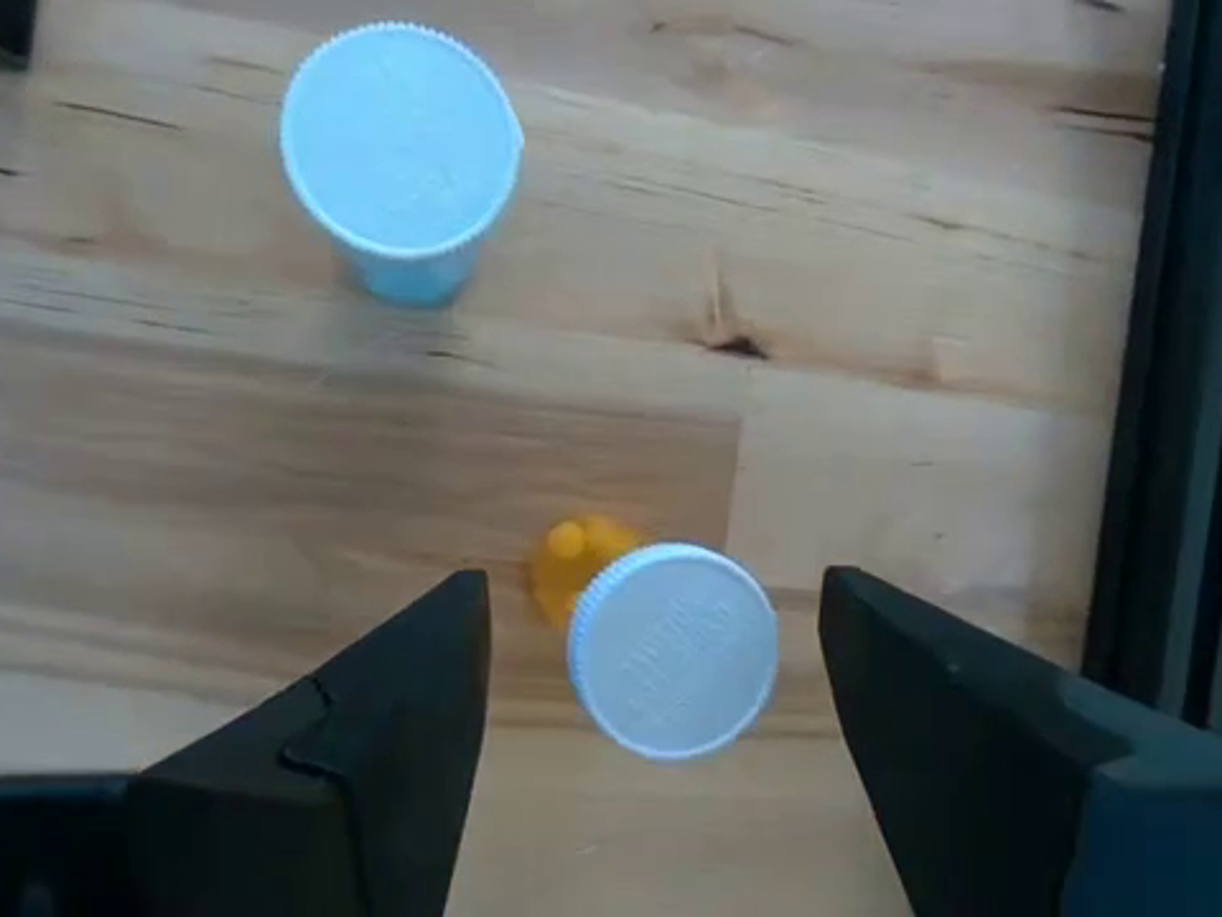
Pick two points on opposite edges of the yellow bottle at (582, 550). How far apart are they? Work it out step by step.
Actual size ≈ 2.1 cm
Edge pixels: (538, 600), (610, 521)
Apparent size = √((610 - 538)² + (600 - 521)²) = 107 px
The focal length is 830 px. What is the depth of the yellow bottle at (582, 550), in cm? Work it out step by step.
Distance = focal length × actual size / apparent size = 830 × 2.1 / 107 = 16.3 cm
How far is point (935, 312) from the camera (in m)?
0.175
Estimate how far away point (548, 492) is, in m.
0.160
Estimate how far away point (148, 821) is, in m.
0.036
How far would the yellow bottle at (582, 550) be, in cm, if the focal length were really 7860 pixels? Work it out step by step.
Distance = focal length × actual size / apparent size = 7860 × 2.1 / 107 = 154.3 cm
